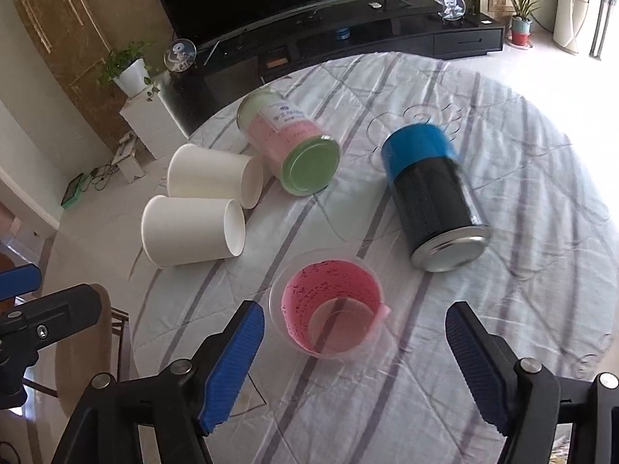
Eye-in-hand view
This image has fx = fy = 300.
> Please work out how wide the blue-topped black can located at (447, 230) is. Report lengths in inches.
2.3 inches.
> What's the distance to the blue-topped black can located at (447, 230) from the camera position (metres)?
0.192 metres.
